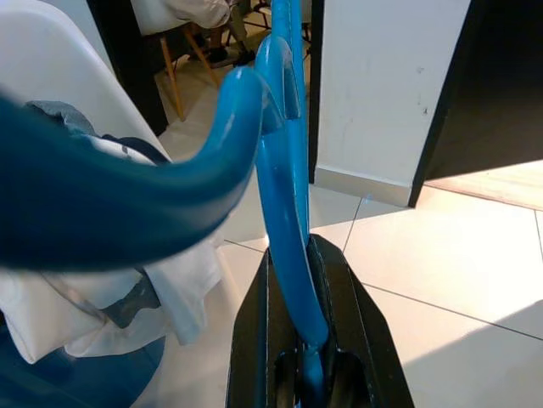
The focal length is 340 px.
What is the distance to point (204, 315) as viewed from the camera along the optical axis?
1.106 ft

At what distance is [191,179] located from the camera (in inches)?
2.15

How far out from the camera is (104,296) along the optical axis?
259 mm

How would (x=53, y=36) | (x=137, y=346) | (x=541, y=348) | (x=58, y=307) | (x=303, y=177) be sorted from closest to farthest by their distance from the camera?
(x=303, y=177), (x=58, y=307), (x=137, y=346), (x=53, y=36), (x=541, y=348)

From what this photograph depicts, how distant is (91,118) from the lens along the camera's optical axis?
48.0 cm

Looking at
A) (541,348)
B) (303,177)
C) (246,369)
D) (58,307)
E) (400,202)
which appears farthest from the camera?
(400,202)

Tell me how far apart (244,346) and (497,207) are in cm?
127.7

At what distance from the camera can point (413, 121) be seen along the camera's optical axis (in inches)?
37.04

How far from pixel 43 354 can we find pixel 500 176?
1.39 metres

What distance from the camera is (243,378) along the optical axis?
0.06 m

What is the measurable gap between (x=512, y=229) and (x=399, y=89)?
0.57 meters

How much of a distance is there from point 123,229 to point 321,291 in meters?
0.05

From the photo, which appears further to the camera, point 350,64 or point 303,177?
point 350,64

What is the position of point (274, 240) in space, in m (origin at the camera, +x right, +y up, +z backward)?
(0.001, -0.008, -0.065)

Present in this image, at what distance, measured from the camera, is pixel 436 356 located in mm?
823

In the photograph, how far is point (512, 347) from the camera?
0.83 meters

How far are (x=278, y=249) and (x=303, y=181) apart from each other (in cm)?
4.9

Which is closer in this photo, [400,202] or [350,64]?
[350,64]

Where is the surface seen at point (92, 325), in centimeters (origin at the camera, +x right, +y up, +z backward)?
(-12.9, -9.2, -24.9)

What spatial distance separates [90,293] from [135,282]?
3.6 centimetres

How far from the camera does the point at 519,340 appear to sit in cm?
83.7

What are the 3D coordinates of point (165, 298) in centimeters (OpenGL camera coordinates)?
(-9.2, -8.7, -30.1)

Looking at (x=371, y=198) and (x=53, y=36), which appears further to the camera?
(x=371, y=198)
